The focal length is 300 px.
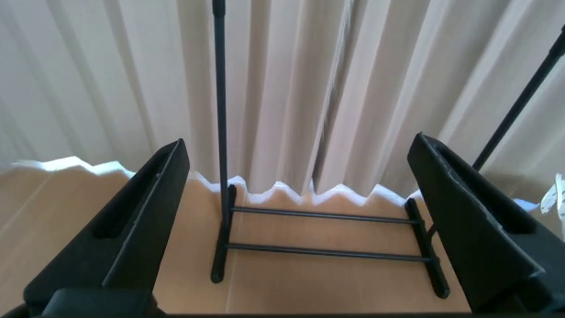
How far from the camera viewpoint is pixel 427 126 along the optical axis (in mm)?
1091

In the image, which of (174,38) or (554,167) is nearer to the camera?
(174,38)

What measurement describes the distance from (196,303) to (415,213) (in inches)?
35.97

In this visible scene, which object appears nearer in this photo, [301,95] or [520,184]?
[301,95]

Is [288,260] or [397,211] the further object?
[397,211]

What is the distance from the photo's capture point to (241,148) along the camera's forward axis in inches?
46.90

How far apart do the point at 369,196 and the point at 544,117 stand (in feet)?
2.228

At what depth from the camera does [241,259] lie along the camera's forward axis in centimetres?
107.3

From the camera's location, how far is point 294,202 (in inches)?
51.03

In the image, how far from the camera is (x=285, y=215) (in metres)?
1.238

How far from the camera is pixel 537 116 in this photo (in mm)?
1071

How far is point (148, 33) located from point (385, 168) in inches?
40.15

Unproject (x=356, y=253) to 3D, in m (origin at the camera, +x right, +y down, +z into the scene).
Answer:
(0.275, 0.351, 1.125)

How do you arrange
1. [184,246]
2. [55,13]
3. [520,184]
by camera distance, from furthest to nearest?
[520,184] > [184,246] > [55,13]

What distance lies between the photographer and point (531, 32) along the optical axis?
0.884 m

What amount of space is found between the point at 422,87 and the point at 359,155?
1.095ft

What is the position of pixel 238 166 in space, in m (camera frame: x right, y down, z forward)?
(-0.181, 0.029, 1.258)

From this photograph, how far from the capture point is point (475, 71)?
3.029 feet

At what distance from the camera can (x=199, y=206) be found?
4.058 ft

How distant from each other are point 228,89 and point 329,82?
336 mm

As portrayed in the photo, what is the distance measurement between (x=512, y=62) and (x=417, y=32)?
1.192 feet

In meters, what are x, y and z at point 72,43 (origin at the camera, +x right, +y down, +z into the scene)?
(-0.664, -0.367, 0.941)

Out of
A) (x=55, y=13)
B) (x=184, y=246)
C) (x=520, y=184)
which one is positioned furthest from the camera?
(x=520, y=184)
